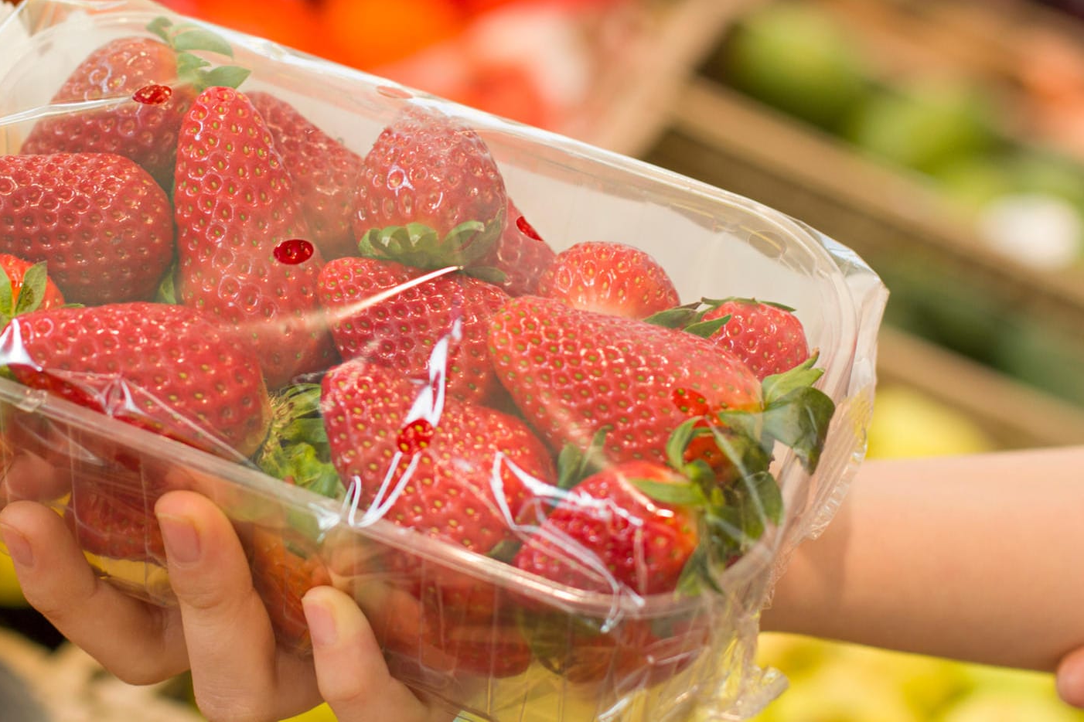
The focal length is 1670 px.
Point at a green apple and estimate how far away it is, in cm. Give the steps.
Position in the image: (924, 124)
Edge pixels: (847, 130), (991, 117)
Apparent size = sqrt((991 - 847)^2 + (130 - 117)^2) = 145 px
True size: about 7.5 cm
Distance = focal length * true size / apparent size = 1670 * 7.5 / 145 = 86.4 cm
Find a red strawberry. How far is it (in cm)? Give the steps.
Position in the image: (247, 236)
Edge pixels: (202, 93), (291, 378)
Apparent size = sqrt((291 - 202)^2 + (378 - 93)^2) = 299 px
True size: about 5.6 cm
Distance = focal length * true size / apparent size = 1670 * 5.6 / 299 = 31.3 cm
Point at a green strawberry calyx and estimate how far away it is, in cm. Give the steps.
Position in the image: (431, 244)
Edge pixels: (357, 246), (499, 237)
Apparent size = sqrt((499 - 357)^2 + (246 - 237)^2) = 142 px
True size: about 2.7 cm
Distance = focal length * true size / apparent size = 1670 * 2.7 / 142 = 31.8 cm
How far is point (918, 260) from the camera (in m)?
0.792
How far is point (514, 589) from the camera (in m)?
0.287
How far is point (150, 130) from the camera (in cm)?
32.9
